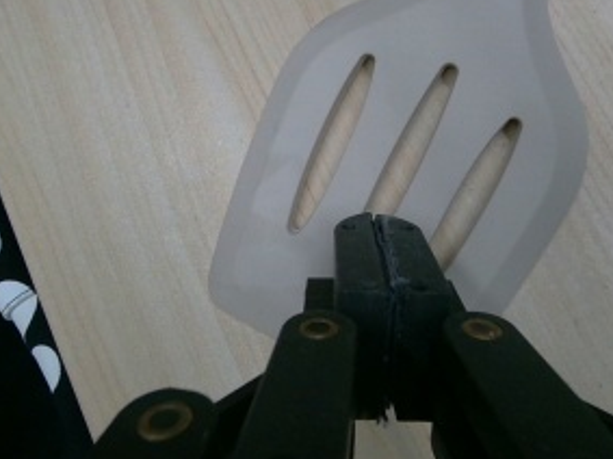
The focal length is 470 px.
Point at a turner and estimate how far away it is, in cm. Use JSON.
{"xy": [440, 48], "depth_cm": 12.0}
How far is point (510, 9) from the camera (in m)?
0.119
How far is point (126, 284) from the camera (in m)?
0.125
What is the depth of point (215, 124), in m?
0.126
